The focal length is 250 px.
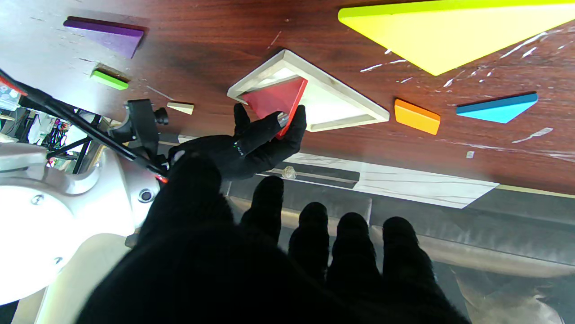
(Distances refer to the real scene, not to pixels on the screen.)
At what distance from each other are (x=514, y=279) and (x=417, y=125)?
0.50 meters

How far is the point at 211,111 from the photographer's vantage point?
45.0 centimetres

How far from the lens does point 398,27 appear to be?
0.516ft

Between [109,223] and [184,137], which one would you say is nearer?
[109,223]

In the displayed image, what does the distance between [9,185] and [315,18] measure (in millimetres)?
230

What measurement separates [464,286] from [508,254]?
119 millimetres

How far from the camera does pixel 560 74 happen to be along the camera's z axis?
0.18 metres

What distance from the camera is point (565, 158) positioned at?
0.33m

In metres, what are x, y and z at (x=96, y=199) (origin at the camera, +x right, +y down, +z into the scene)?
(-0.149, 0.031, 0.187)

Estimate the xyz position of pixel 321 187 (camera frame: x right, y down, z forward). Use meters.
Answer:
(0.091, 0.083, 0.704)

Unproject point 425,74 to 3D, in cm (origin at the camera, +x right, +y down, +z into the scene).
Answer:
(12.0, -7.4, 21.7)

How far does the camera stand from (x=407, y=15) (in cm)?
14.7

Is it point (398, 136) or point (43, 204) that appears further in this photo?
point (398, 136)

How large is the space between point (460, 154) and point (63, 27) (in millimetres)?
568

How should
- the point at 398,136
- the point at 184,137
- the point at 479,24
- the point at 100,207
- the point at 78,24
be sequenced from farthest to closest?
1. the point at 184,137
2. the point at 398,136
3. the point at 78,24
4. the point at 100,207
5. the point at 479,24

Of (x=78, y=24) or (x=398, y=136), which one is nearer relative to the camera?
(x=78, y=24)

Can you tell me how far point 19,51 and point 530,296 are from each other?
3.397ft

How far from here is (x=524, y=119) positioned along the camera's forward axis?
0.835 ft

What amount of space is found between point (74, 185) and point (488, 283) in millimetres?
743

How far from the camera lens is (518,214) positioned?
551 mm

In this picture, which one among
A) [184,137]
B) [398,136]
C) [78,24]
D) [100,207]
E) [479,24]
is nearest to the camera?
[479,24]

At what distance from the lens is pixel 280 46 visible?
220 millimetres

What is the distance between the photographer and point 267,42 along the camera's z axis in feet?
0.72
